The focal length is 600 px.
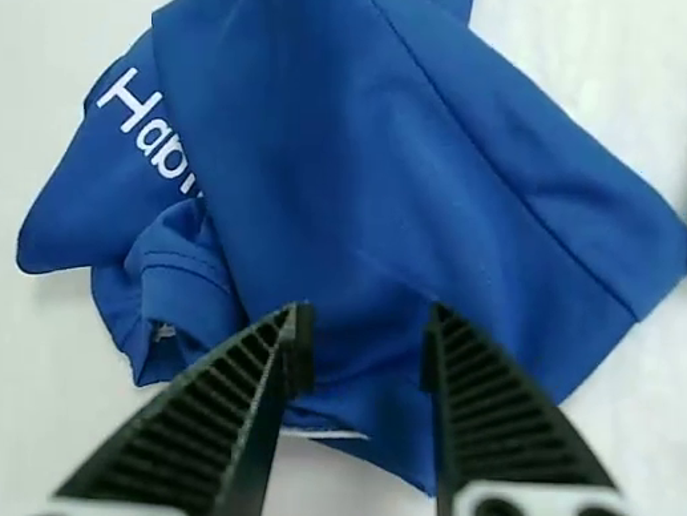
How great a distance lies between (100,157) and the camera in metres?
0.212

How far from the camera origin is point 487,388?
0.101 m

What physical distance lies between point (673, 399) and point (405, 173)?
0.085 meters

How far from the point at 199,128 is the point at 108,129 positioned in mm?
42

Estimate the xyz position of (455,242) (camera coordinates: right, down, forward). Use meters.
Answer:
(0.028, -0.004, 0.151)

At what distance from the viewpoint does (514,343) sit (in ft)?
0.500

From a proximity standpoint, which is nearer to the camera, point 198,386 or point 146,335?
point 198,386

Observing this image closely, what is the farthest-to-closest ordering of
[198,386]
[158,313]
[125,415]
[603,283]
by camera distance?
[125,415] > [158,313] > [603,283] > [198,386]

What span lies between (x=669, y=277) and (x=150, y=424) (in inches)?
4.85

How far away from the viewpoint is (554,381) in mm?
151

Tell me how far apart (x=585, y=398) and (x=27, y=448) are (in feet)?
0.691

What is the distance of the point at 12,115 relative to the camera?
0.304 m

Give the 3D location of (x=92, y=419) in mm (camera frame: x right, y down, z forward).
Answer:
(-95, 61, 229)

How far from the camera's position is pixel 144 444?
88 mm

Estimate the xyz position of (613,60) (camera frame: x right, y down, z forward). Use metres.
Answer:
(0.078, -0.057, 0.172)

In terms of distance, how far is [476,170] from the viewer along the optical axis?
0.155 metres

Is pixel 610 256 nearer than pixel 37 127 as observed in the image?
Yes

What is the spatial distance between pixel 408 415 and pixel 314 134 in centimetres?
8.1

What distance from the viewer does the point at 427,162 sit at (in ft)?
0.508

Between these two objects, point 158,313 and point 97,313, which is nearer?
point 158,313

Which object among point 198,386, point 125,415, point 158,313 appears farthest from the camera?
point 125,415

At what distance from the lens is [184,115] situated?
7.75 inches

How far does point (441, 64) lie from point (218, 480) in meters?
0.117
